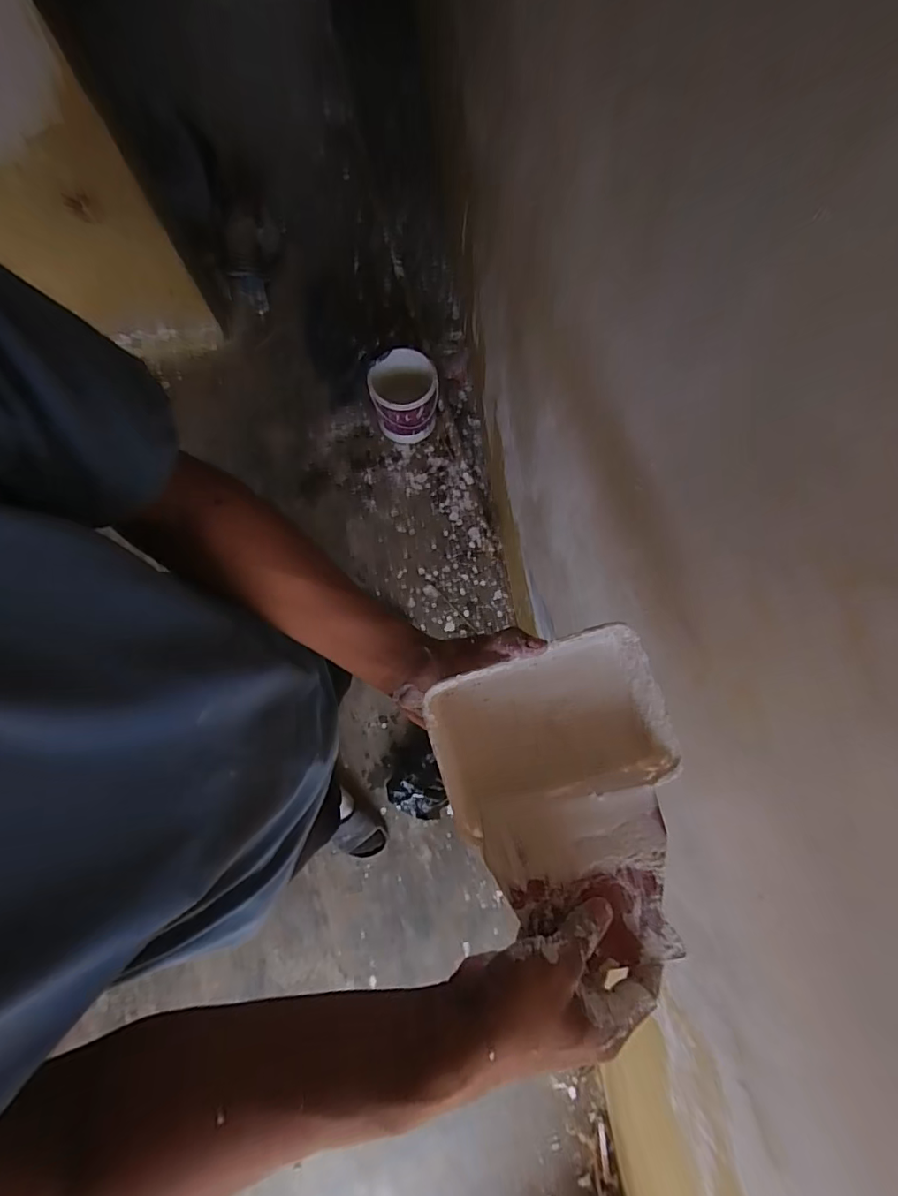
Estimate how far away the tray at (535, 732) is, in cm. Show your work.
Edges: (437, 764), (660, 693)
Actual size: about 17.7 cm
Apparent size = sqrt((660 - 437)^2 + (764 - 693)^2) = 234 px
Focal length: about 500 px
Distance from the camera = focal length * actual size / apparent size = 500 * 17.7 / 234 = 37.8 cm
